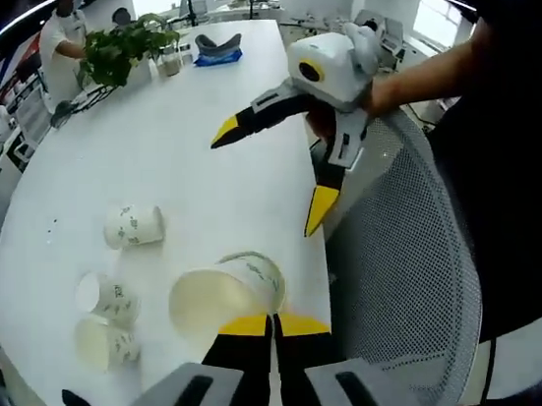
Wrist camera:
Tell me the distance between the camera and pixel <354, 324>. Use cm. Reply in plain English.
Relative to the camera, pixel <354, 324> sits at a depth of 25.5 centimetres.
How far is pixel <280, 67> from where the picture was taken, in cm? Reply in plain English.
Looking through the camera, pixel <280, 67> is about 60.4 centimetres away.
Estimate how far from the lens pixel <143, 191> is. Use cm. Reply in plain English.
The distance between the camera and pixel <143, 191> comes out to 33.7 centimetres.
